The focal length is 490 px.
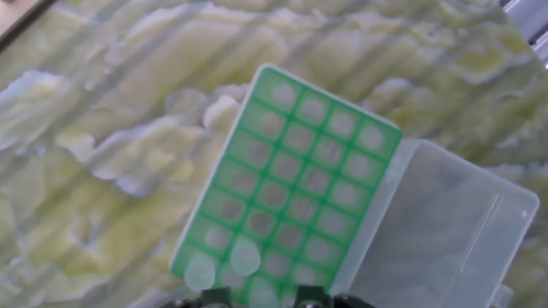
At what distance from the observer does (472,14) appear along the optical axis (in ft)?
1.324

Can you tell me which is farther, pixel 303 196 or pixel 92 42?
pixel 92 42

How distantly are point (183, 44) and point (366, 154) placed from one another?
192mm

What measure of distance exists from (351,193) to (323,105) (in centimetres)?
5.0

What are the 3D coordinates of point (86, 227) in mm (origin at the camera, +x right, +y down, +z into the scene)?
(-149, 59, 395)

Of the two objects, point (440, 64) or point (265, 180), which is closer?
point (265, 180)

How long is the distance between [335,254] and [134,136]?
7.89 inches

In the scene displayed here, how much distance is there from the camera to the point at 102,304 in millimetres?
400

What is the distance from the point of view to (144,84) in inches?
15.35

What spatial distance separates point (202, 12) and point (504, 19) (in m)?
0.243

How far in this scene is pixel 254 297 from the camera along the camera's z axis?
268 millimetres

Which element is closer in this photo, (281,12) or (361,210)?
(361,210)

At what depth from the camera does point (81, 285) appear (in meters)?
0.398

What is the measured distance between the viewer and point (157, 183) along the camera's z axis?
39.6 centimetres

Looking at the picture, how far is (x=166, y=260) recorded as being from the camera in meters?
0.401

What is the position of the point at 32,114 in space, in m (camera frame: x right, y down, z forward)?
(-0.187, -0.031, 0.386)

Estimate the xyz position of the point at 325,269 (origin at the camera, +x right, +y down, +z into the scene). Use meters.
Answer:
(0.028, 0.063, 0.271)

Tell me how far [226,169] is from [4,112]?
22.4cm

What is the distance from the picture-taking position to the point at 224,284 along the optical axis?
0.266m

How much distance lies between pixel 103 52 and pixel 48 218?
13.8 centimetres

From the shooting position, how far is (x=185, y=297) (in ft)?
1.326
